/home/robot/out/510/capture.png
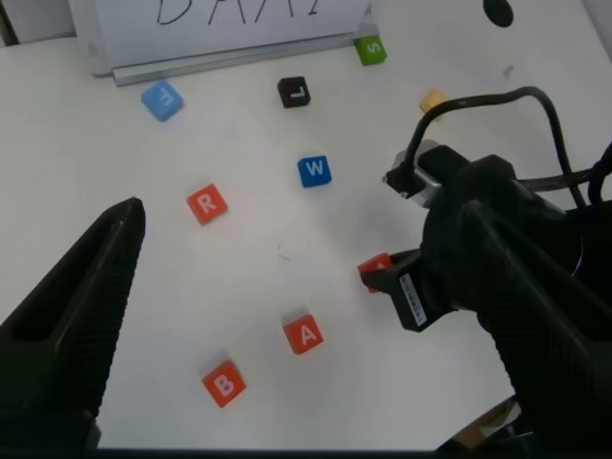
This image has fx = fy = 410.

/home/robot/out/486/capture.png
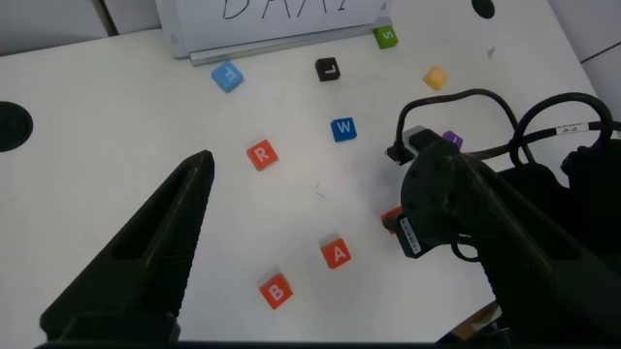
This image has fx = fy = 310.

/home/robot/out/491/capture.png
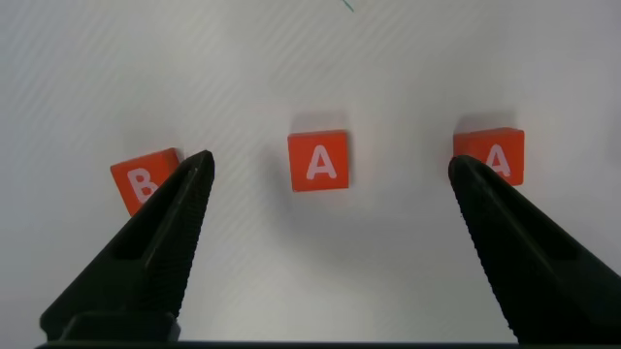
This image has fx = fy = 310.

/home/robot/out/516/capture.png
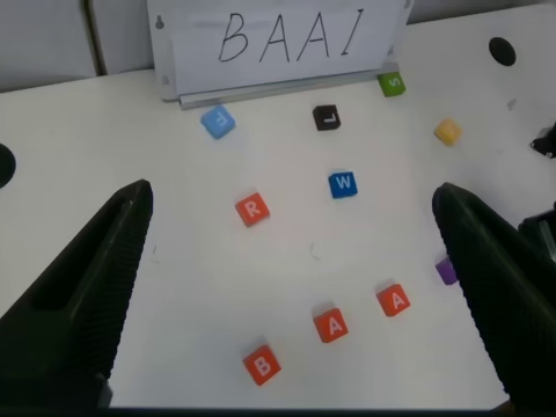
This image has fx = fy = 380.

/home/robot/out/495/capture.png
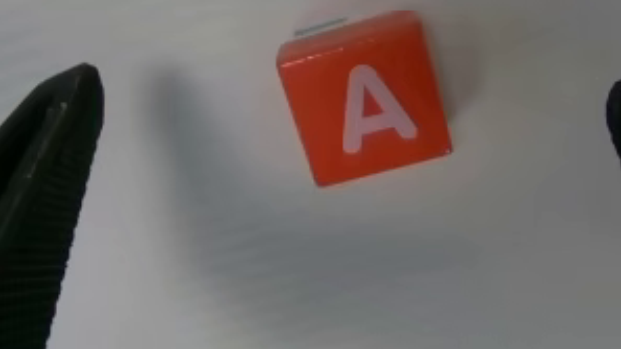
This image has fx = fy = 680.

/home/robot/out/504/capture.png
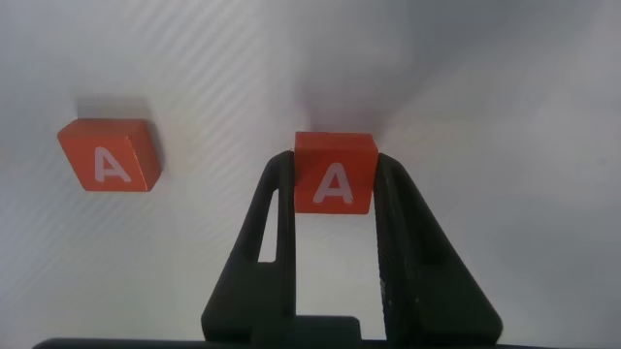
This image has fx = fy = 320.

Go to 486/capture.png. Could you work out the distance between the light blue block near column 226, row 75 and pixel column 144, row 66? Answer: 103 millimeters
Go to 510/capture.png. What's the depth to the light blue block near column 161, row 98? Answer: 399 millimeters
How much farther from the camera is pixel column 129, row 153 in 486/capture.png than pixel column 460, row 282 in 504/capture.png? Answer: 303 millimeters
